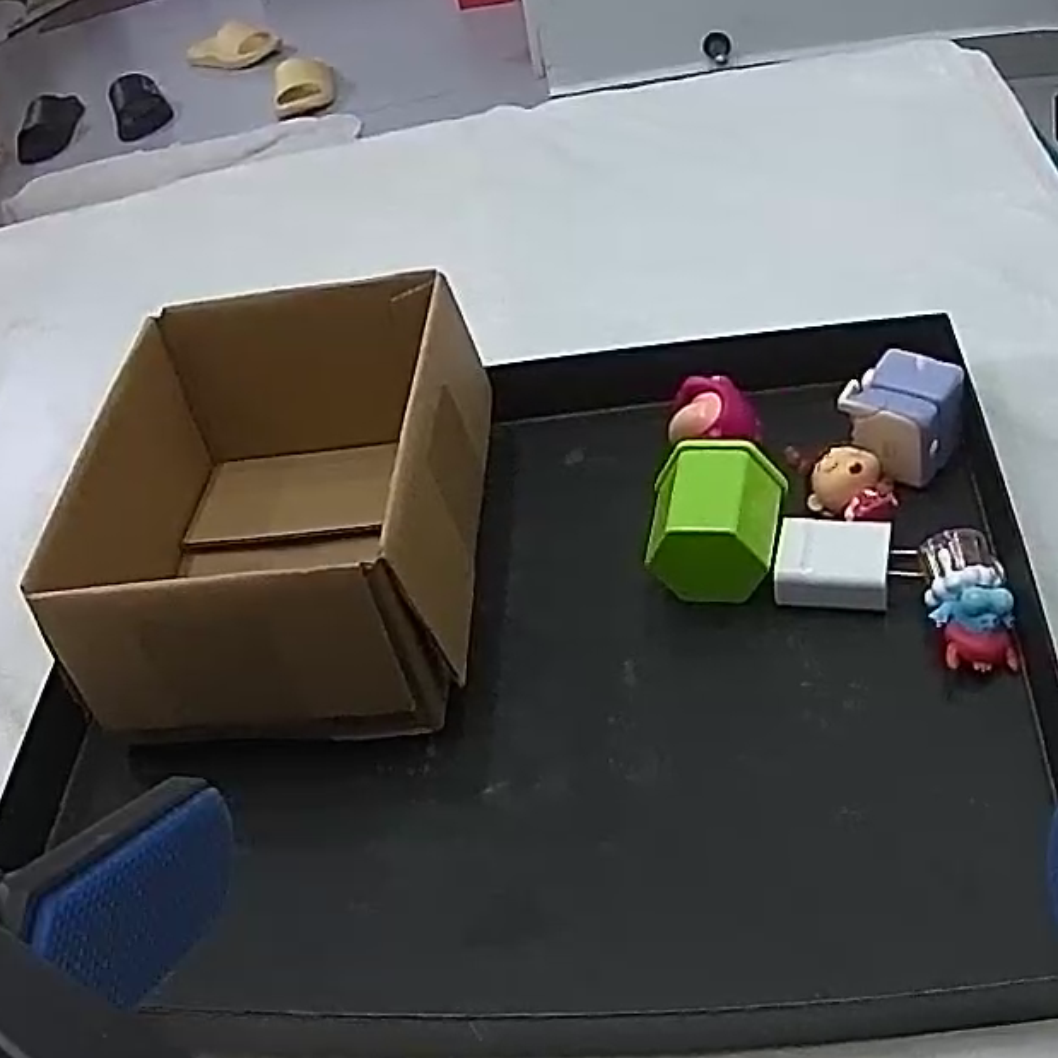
To make the centring error on the white charger worse, should the camera be rotated right or left?
Answer:
left
If a robot asked for the rightmost of the lilac cube at x=910, y=409 and the green block at x=713, y=520 picked the lilac cube at x=910, y=409, did it make a mistake?
Answer:
no
If the wrist camera were rolled a full turn about its viewing axis before the shot, which side of the green block at x=713, y=520 would the lilac cube at x=910, y=409 appear on, right or left?
Answer:
right
